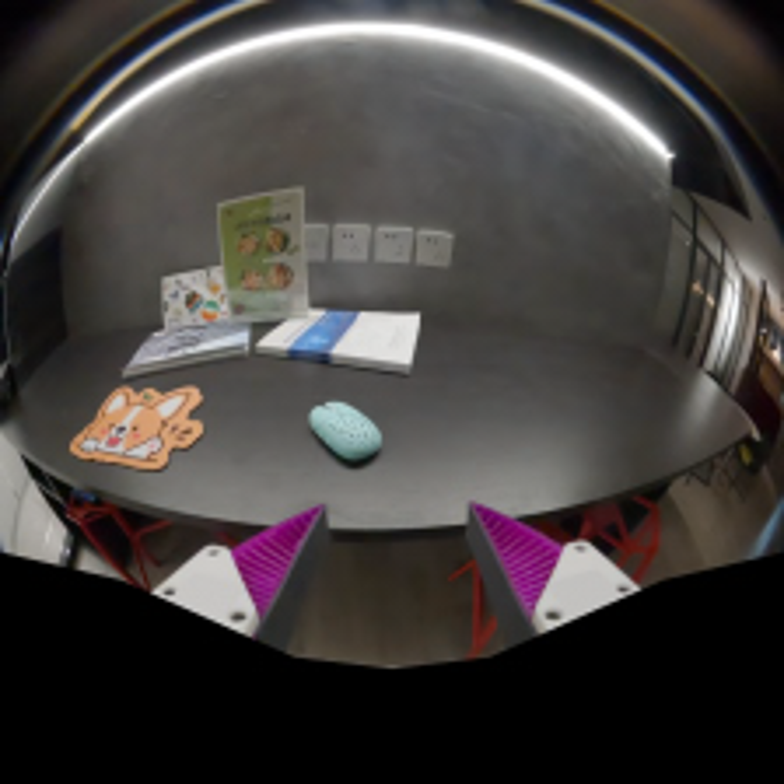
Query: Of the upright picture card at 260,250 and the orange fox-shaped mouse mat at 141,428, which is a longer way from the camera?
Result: upright picture card
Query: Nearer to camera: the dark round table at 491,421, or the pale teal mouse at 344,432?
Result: pale teal mouse
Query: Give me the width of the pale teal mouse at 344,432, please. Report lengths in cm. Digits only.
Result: 6
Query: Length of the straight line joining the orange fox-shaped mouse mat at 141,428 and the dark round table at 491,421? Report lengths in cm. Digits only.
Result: 52
